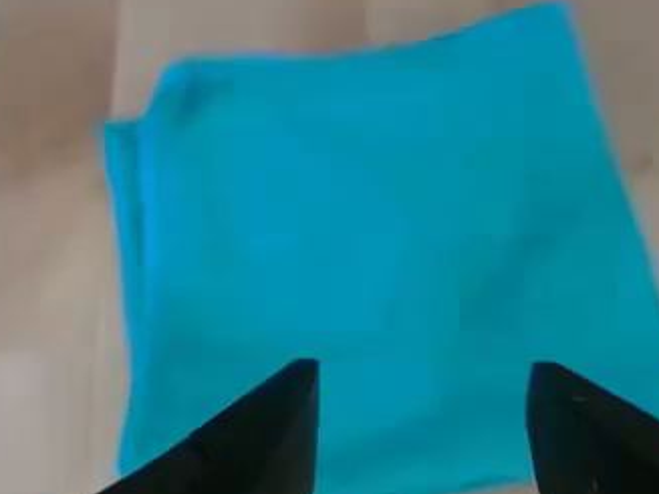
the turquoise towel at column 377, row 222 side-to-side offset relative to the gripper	left 0.3 inches
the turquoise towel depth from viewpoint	8.3 inches
